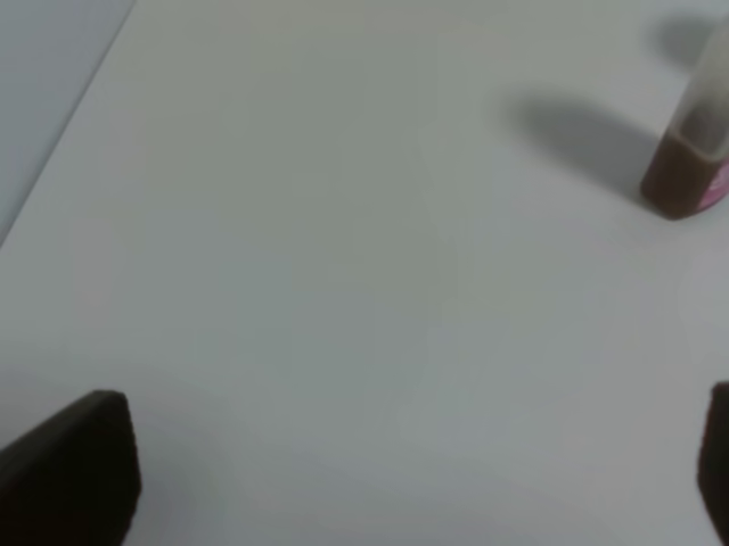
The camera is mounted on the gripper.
How far is the spot at (598, 427) from where the picture was taken?
Answer: Approximately 0.346 metres.
Tell me if the spot at (107, 39) is nearer to the camera than 1.1 metres.
Answer: Yes.
Tell me the distance between the spot at (565, 118) and the spot at (211, 151).
Answer: Approximately 0.251 metres.
What is the distance between the camera and the spot at (88, 246)?
Answer: Approximately 0.425 metres.
Verify: the spot at (342, 23) has smaller depth from the camera than the spot at (147, 208).
Answer: No.
distance from the spot at (598, 427) to the spot at (147, 208)?
Answer: Approximately 0.297 metres.
Taking depth into account, what's the distance between the spot at (107, 39) and the spot at (88, 246)?
Answer: Approximately 0.197 metres.
